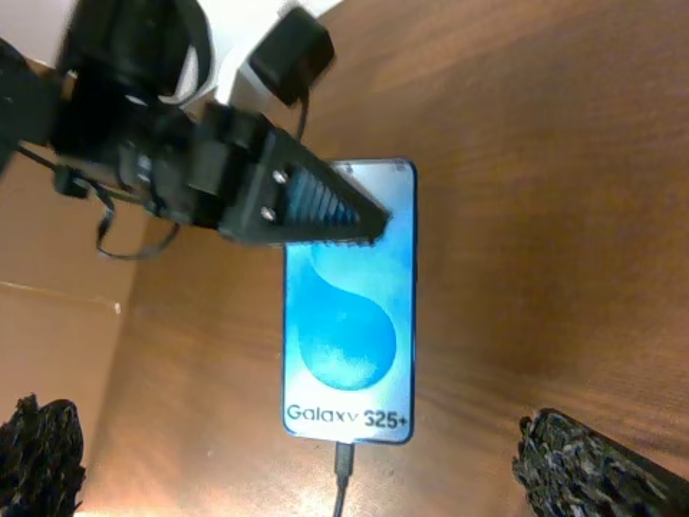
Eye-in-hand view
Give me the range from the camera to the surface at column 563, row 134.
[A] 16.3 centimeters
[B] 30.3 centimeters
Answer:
[B] 30.3 centimeters
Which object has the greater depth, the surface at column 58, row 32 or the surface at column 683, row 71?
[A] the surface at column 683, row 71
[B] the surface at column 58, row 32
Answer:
[B] the surface at column 58, row 32
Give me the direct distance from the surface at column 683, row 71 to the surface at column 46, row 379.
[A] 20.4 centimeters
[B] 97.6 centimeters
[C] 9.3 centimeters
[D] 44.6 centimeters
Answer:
[B] 97.6 centimeters
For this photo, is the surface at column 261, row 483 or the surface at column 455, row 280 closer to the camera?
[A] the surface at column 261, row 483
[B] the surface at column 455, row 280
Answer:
[B] the surface at column 455, row 280
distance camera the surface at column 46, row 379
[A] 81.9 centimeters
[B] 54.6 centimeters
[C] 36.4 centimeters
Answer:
[A] 81.9 centimeters
